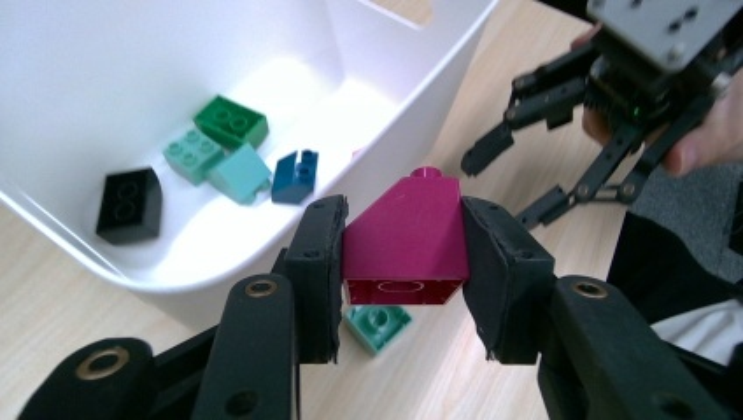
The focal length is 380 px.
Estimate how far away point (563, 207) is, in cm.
22.8
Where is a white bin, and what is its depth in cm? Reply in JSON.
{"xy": [116, 65], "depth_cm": 23.0}
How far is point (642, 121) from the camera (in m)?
0.21
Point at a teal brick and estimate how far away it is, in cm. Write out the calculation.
Location: (195, 153)
Edge pixels: (178, 171), (207, 139)
Span in pixels = √((207 − 178)² + (171 − 139)²) = 43 px
Actual span ≈ 3.2 cm
Distance from the camera = focal length × actual span ÷ span in pixels = 380 × 3.2 ÷ 43 = 28.3 cm
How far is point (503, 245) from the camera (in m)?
0.07
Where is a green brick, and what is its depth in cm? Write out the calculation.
Location: (235, 126)
Edge pixels: (199, 112), (264, 139)
Span in pixels = √((264 − 199)² + (139 − 112)²) = 70 px
Actual span ≈ 5.3 cm
Distance from the camera = focal length × actual span ÷ span in pixels = 380 × 5.3 ÷ 70 = 28.8 cm
